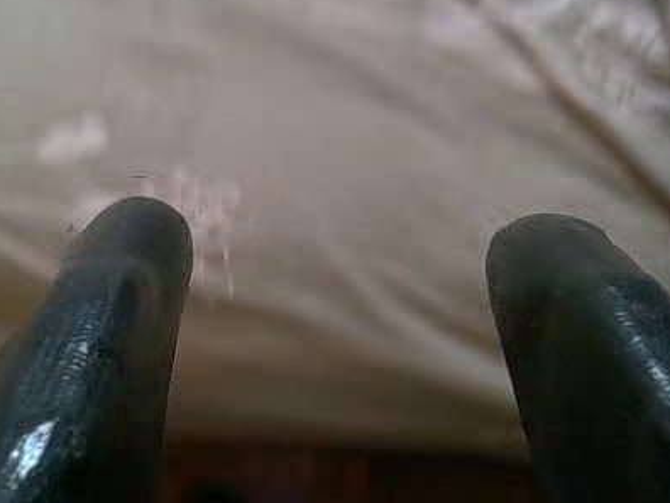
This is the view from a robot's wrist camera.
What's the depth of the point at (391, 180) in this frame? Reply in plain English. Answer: The distance between the lens and the point at (391, 180) is 30cm.
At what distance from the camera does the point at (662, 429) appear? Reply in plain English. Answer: The z-distance from the camera to the point at (662, 429) is 6cm.
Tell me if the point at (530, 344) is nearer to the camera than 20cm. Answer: yes
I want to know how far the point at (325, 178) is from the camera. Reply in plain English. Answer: Looking through the camera, the point at (325, 178) is about 29cm away.
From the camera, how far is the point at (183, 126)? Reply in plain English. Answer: The point at (183, 126) appears at a camera distance of 29cm.
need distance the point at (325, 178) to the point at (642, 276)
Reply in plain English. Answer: Straight-line distance, the point at (325, 178) to the point at (642, 276): 22cm.
